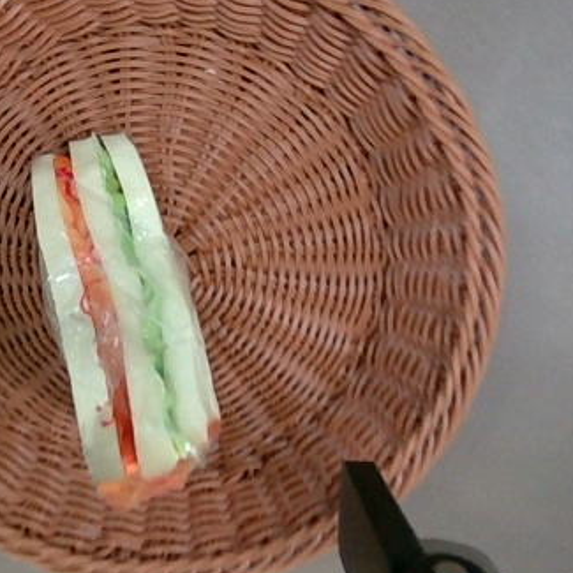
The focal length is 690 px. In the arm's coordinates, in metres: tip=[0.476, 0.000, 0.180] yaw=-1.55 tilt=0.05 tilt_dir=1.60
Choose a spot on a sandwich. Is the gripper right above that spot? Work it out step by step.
Sandwich: pixel (124, 332)
Where the gripper would land: (171, 362)
Offset right in the picture ≈ -0.018 m
Offset up in the picture ≈ 0.009 m
Picture right, in the arm's axes = (cos(yaw), sin(yaw)) = (cos(-1.55), sin(-1.55)) = (0.021, -1.000)
Picture up, in the arm's axes = (-sin(yaw), cos(yaw)) = (1.000, 0.021)
Move = offset right × picture right + offset up × picture up = -0.018 × (0.021, -1.000) + 0.009 × (1.000, 0.021) = (0.009, 0.018) m
Target = tip + move = (0.476, 0.000) + (0.009, 0.018) = (0.485, 0.018) m
Length of the move = √(0.009² + 0.018²) = 0.02012 m
Lined up (within 0.02 m)? 0.02012 ≥ 0.02, so no
